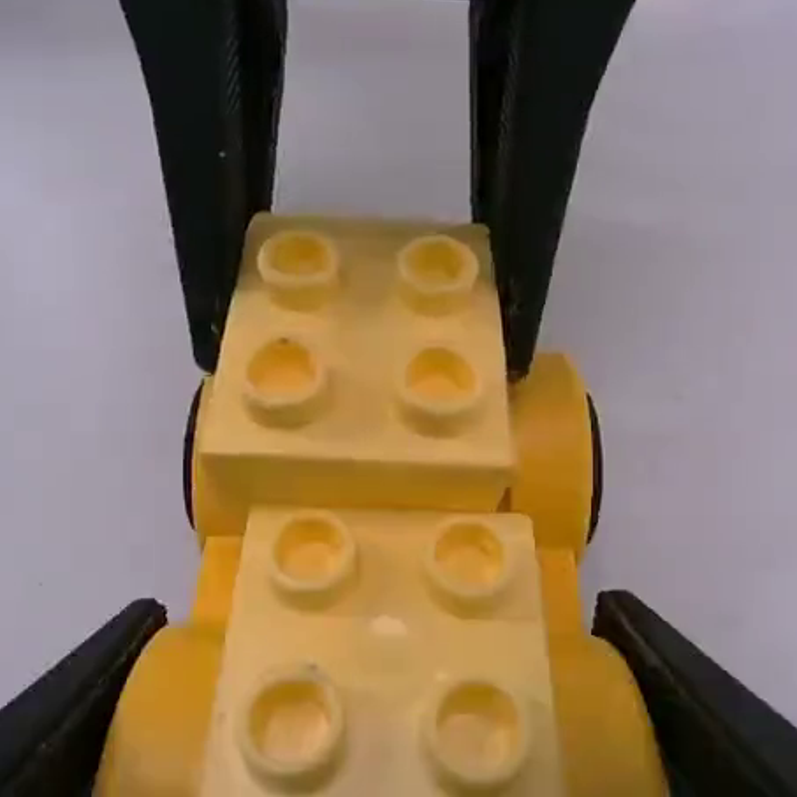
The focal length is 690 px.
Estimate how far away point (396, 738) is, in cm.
6.1
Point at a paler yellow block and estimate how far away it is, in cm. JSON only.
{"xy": [386, 669], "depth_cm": 6.5}
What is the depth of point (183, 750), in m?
0.064
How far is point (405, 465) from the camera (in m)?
0.073
